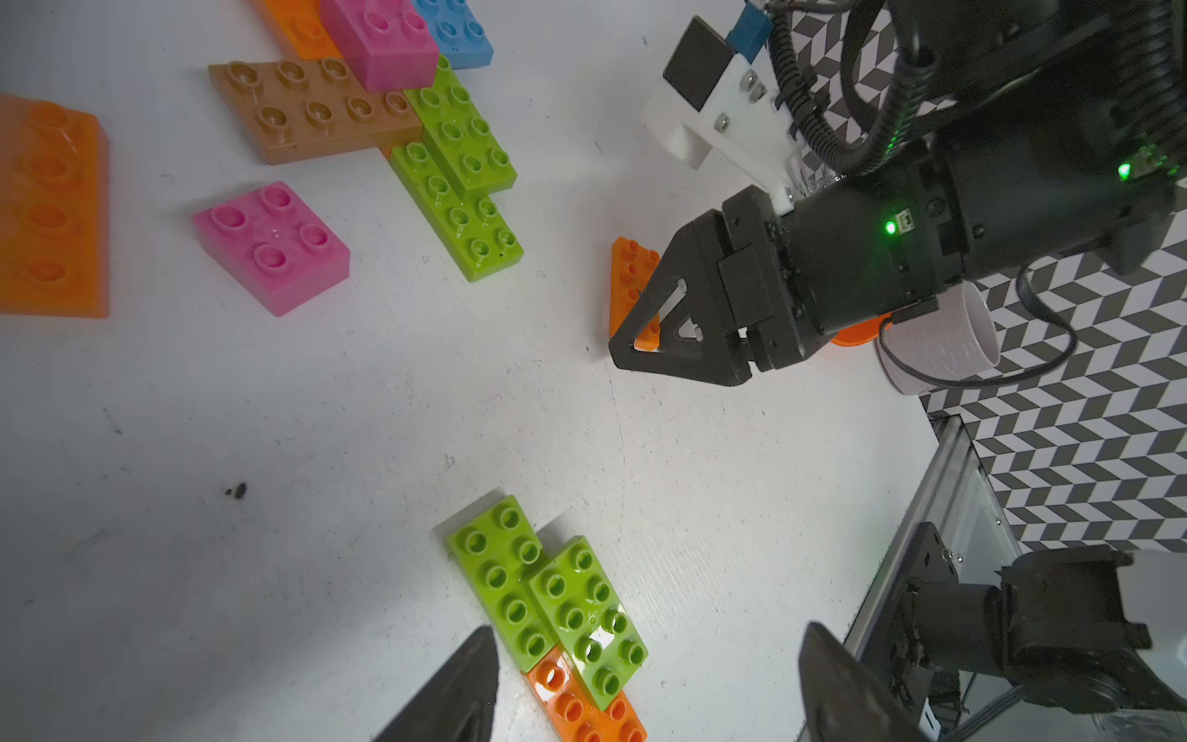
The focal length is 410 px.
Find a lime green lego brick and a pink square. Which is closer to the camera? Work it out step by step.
Lime green lego brick: pixel (467, 222), depth: about 19.9 cm
Pink square: pixel (266, 235), depth: about 14.8 cm
Depths: 14.8 < 19.9
Closer to the camera: pink square
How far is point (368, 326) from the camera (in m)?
0.178
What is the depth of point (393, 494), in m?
0.169
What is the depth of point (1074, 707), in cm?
26.1
